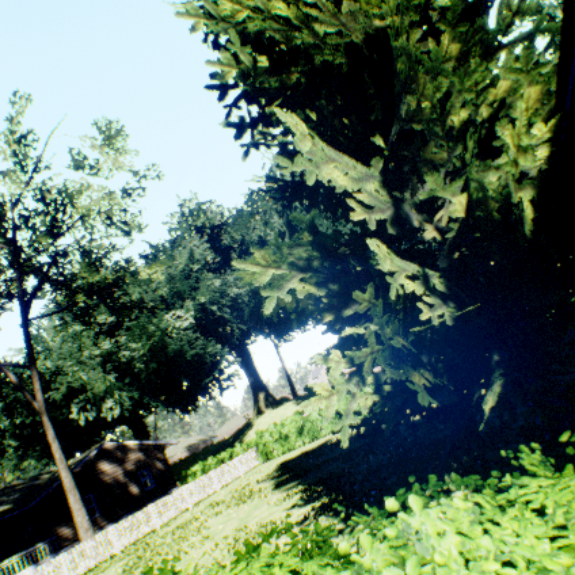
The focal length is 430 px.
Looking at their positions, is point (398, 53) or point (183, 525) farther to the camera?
point (183, 525)

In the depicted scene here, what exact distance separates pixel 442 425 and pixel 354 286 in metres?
8.66

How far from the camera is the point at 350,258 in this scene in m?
8.03

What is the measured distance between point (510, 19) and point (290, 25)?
4.72m

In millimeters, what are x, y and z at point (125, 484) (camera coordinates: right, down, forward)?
(-12278, 15273, 34094)

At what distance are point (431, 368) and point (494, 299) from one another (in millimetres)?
1769

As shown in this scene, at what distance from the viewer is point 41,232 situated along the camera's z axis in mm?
24612

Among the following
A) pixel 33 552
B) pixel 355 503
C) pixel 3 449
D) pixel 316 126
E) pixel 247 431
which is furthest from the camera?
pixel 247 431

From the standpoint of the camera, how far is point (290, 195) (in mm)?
10374

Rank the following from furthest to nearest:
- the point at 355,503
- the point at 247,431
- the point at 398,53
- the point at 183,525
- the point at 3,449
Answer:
the point at 247,431 > the point at 3,449 > the point at 183,525 > the point at 355,503 > the point at 398,53

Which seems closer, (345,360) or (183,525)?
(345,360)

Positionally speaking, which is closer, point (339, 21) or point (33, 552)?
point (339, 21)

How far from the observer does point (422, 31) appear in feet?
26.3

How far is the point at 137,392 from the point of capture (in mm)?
43578

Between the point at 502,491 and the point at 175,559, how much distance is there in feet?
18.8

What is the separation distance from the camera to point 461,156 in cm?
763

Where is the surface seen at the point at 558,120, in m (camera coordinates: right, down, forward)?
(3.28, -2.01, 5.03)

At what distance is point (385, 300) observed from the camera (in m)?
6.23

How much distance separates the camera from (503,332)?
6946mm

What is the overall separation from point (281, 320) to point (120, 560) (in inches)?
1470

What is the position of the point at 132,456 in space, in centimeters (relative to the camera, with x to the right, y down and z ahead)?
(-1229, 1369, 3572)

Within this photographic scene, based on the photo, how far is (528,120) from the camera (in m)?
6.43

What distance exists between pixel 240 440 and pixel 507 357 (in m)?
52.2
